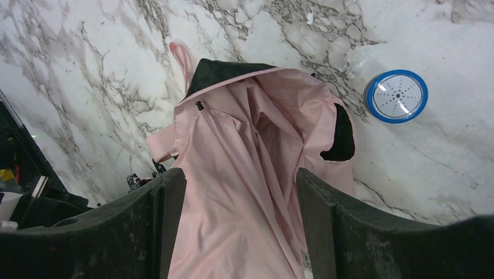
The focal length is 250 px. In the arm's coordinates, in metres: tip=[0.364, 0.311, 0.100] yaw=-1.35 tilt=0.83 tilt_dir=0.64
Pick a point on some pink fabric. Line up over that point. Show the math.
Pink fabric: pixel (244, 168)
Where the gripper would land: (247, 169)
Offset right in the picture ≈ -0.001 m
Offset up in the picture ≈ 0.000 m
Picture right, in the arm's axes = (cos(yaw), sin(yaw)) = (cos(-1.35), sin(-1.35)) = (0.219, -0.976)
Picture up, in the arm's axes = (-sin(yaw), cos(yaw)) = (0.976, 0.219)
Move = offset right × picture right + offset up × picture up = -0.001 × (0.219, -0.976) + 0.000 × (0.976, 0.219) = (0.000, 0.001) m
Goal = tip + move = (0.364, 0.311) + (0.000, 0.001) = (0.364, 0.312) m
Length of the move = √(0.000² + 0.001²) = 0.001 m
Lined up to begin with (within 0.02 m)? 0.001 < 0.02, so yes
